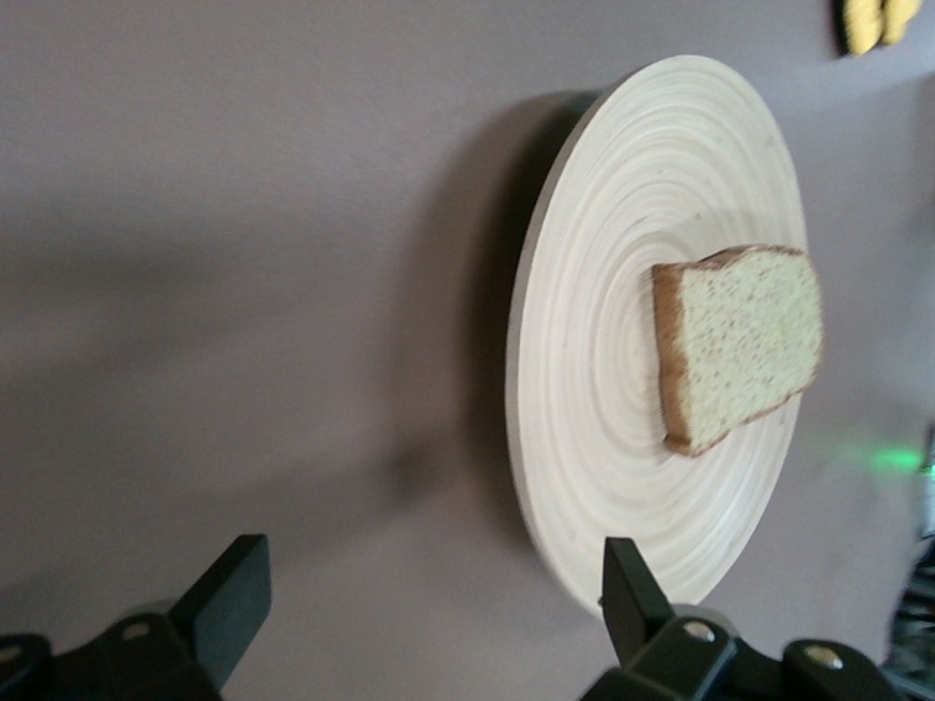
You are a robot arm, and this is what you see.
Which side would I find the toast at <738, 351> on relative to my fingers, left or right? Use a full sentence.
To bring the tool in line with the toast at <738, 351>, nudge it right.
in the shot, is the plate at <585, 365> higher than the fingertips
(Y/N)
Y.
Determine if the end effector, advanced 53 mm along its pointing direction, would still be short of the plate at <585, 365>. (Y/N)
Y
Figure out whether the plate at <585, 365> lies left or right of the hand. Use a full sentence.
Relative to the gripper, the plate at <585, 365> is on the right.
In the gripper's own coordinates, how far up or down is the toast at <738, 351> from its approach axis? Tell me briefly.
Go 4.9 cm up.
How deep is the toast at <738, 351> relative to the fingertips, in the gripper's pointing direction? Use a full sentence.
For the fingertips to be even with the toast at <738, 351>, the arm must advance 19.4 cm.
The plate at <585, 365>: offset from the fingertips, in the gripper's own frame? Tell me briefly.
Move 6.8 cm right, 4.7 cm up and 12.9 cm forward.
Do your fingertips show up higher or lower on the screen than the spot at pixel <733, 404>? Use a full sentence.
In the camera image, the fingertips appear lower than the spot at pixel <733, 404>.
